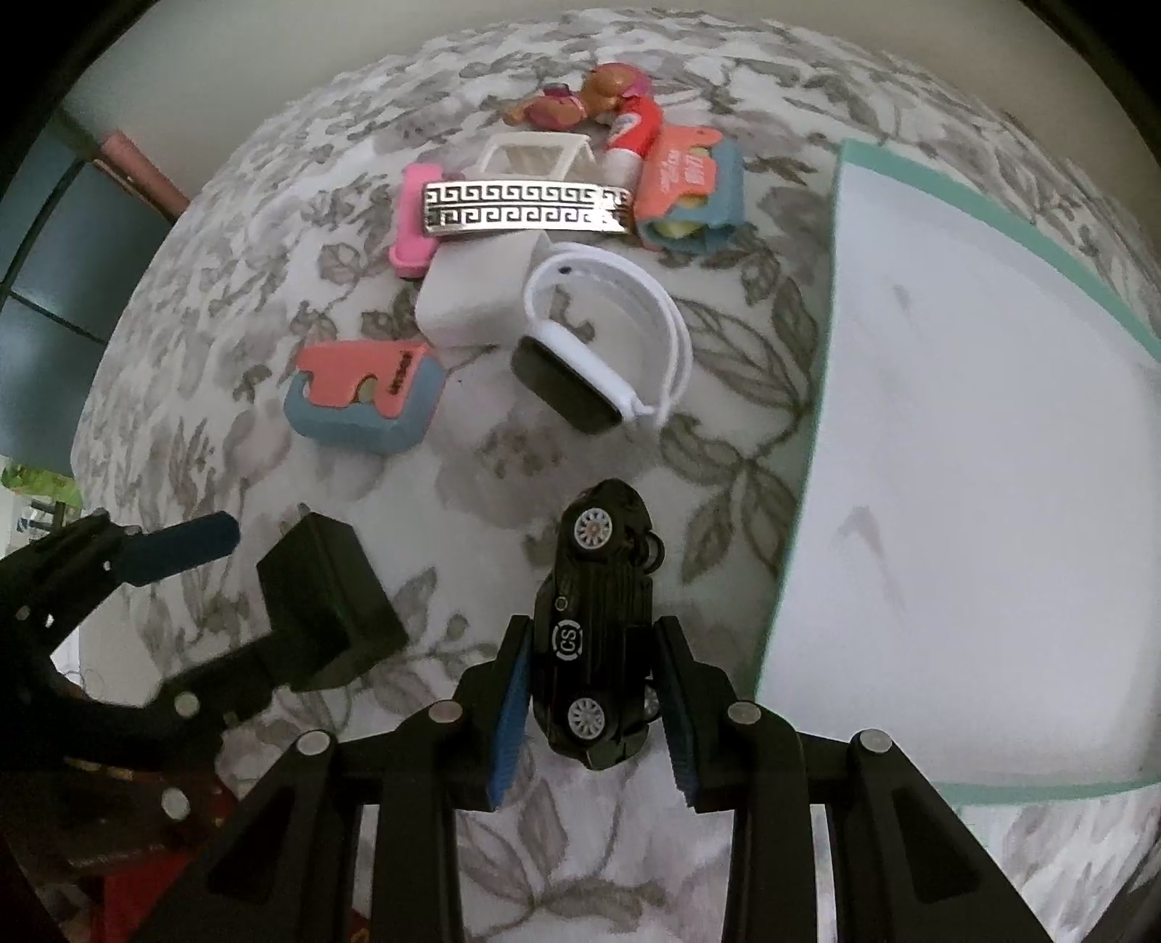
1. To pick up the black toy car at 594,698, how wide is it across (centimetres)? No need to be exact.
About 3 centimetres, judging by the image.
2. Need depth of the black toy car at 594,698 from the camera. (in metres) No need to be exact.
0.10 metres, roughly.
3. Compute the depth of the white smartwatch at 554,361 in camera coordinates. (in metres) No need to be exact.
It's about 0.11 metres away.
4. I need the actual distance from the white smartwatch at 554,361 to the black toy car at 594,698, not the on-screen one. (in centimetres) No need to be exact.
Straight line: 8 centimetres.
